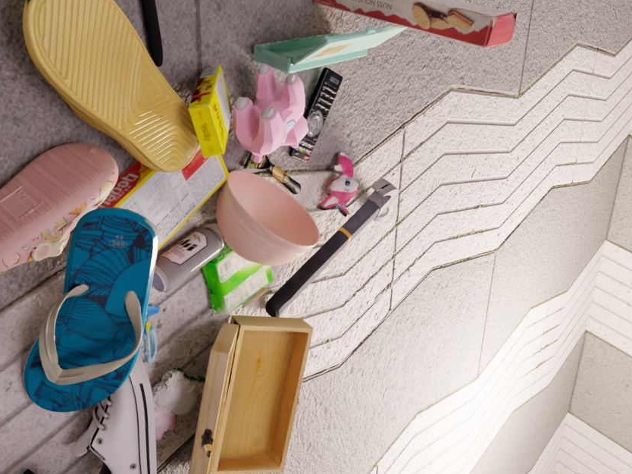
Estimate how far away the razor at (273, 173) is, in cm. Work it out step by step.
Edges: (244, 157), (301, 186)
Actual size across the line of sight ≈ 9.4 cm
Size in pixels = sqrt((301 - 244)^2 + (186 - 157)^2) = 64 px
Focal length ≈ 700 px
Depth = focal length * actual size / size in pixels = 700 * 9.4 / 64 = 102.8 cm
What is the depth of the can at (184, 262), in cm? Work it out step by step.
Edges: (152, 285), (219, 232)
Actual size across the line of sight ≈ 11.2 cm
Size in pixels = sqrt((219 - 152)^2 + (285 - 232)^2) = 85 px
Depth = focal length * actual size / size in pixels = 700 * 11.2 / 85 = 92.2 cm
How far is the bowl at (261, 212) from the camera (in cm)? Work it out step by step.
Edges: (221, 190), (315, 245)
Actual size across the line of sight ≈ 14.8 cm
Size in pixels = sqrt((315 - 221)^2 + (245 - 190)^2) = 109 px
Depth = focal length * actual size / size in pixels = 700 * 14.8 / 109 = 95.0 cm
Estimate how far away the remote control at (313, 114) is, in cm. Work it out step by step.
Edges: (334, 71), (298, 159)
Actual size across the line of sight ≈ 14.3 cm
Size in pixels = sqrt((334 - 298)^2 + (159 - 71)^2) = 95 px
Depth = focal length * actual size / size in pixels = 700 * 14.3 / 95 = 105.4 cm
